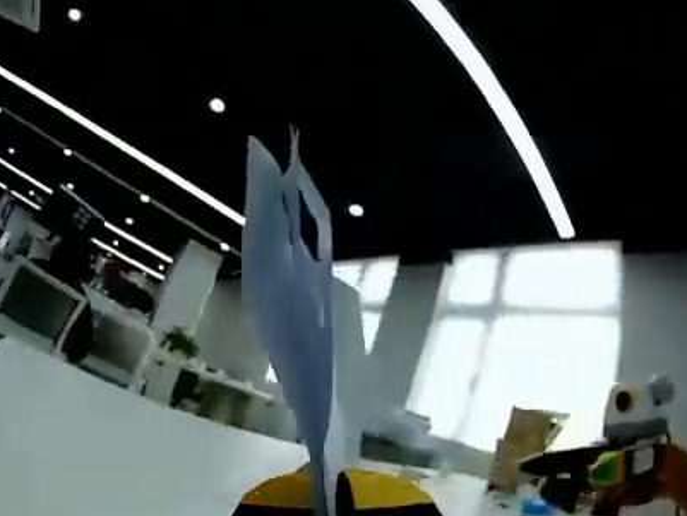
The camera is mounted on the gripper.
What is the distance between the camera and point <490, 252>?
Roughly 3.27 metres from the viewpoint.
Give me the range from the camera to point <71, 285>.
About 1.44 metres.
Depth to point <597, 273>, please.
Roughly 2.38 metres from the viewpoint.
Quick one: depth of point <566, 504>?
About 1.01 metres.
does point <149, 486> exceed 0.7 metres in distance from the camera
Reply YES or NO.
NO
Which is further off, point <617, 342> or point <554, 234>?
point <554, 234>
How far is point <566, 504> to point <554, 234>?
About 2.42 metres, straight-line.
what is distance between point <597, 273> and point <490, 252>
My estimate is 1.09 metres.
